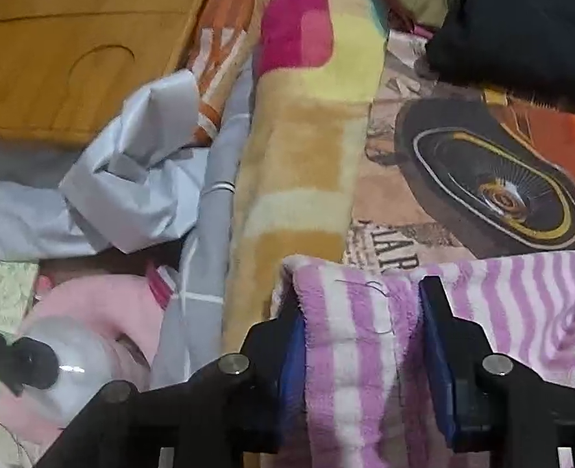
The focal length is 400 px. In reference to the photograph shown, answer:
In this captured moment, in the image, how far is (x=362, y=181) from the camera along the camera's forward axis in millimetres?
177

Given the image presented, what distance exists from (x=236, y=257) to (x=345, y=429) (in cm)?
9.2

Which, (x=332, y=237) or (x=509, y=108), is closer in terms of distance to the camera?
(x=332, y=237)

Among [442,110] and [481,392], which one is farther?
[442,110]

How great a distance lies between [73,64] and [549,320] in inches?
16.19

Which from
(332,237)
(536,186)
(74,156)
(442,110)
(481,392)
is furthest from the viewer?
(74,156)

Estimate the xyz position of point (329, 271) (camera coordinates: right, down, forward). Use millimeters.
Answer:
(12, 11, 120)

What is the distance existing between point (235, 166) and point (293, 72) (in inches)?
3.11

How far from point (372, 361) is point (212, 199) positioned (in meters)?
0.195

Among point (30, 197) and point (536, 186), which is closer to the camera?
point (536, 186)

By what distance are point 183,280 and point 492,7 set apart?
0.304 m

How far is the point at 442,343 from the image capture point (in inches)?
3.33

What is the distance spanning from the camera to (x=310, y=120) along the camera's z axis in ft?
0.651

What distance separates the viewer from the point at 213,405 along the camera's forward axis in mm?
71

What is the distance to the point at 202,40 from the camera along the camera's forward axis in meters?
0.393

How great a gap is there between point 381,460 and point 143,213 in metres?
0.223

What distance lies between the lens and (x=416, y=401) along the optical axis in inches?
4.14

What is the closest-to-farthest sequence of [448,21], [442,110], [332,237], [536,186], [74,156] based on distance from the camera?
[332,237]
[536,186]
[442,110]
[448,21]
[74,156]

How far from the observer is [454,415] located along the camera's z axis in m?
0.066

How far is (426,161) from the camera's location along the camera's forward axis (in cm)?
18.8

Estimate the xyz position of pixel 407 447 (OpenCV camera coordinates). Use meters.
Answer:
(0.032, 0.063, 0.101)

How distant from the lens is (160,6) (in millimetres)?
353

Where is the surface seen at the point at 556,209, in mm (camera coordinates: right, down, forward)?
(146, -11, 183)
